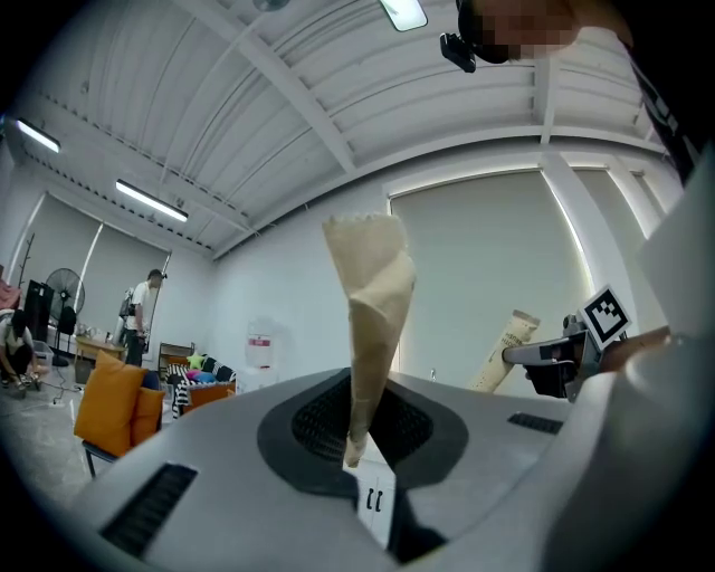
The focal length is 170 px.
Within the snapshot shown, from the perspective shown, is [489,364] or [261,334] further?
[261,334]

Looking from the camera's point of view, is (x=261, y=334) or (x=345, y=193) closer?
(x=261, y=334)

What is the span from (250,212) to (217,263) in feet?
7.602

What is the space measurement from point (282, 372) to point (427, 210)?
2072mm

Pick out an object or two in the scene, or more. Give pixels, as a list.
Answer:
- beige paper-wrapped toothbrush (374,314)

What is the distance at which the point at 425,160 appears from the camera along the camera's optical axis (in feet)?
4.690

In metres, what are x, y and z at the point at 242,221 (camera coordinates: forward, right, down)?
(2.422, -1.918, -1.093)

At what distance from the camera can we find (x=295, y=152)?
1.513m

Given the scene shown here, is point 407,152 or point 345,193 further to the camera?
point 345,193

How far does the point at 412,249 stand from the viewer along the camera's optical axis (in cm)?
141.3

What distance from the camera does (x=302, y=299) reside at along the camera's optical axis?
1591 millimetres

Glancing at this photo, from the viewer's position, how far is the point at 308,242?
1.839m

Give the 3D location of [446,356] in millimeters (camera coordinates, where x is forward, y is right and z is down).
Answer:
(1041, 615, 487)

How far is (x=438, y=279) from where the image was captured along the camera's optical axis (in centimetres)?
123.3

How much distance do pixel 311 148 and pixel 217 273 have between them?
3630 mm

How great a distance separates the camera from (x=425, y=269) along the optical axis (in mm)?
1308

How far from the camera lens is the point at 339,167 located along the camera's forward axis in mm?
1698

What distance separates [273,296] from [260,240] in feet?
4.173
